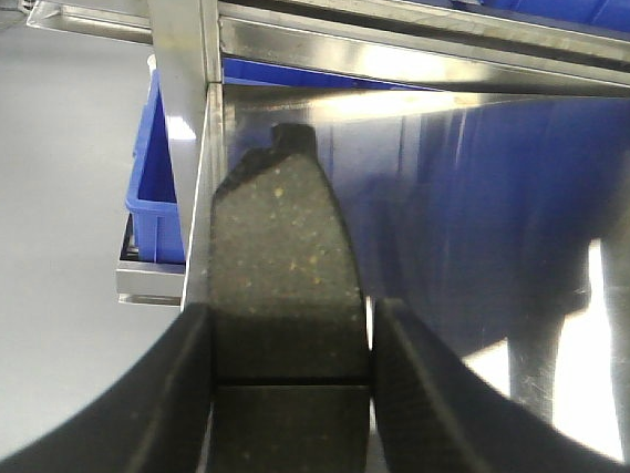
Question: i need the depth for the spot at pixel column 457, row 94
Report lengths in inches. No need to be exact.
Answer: Approximately 23 inches.

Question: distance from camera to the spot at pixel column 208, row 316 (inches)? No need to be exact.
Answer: Around 4 inches.

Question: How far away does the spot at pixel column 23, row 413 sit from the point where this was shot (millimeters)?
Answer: The camera is 1101 millimeters from the spot at pixel column 23, row 413.

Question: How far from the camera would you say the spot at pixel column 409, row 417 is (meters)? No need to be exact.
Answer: The depth is 0.10 meters.

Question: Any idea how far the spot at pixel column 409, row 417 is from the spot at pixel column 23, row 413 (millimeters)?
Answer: Estimated: 1211 millimeters.

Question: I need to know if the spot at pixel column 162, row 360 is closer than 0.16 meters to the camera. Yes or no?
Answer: yes

